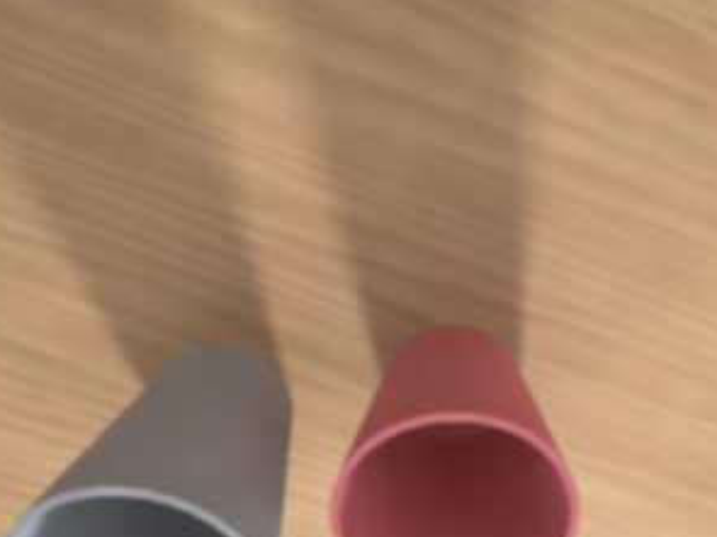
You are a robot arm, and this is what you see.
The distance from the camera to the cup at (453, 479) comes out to 12.4 inches.
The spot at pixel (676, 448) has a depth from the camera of 13.0 inches.
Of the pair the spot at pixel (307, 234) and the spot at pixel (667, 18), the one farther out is the spot at pixel (307, 234).
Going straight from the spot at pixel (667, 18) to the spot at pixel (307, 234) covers 5.9 inches.
